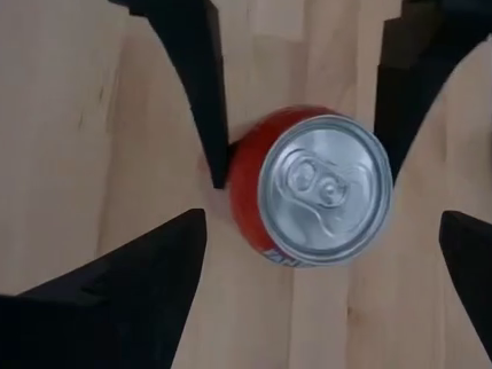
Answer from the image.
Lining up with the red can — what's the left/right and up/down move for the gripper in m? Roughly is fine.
0.01 m left; 0.01 m up.
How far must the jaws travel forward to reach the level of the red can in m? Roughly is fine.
0.03 m.
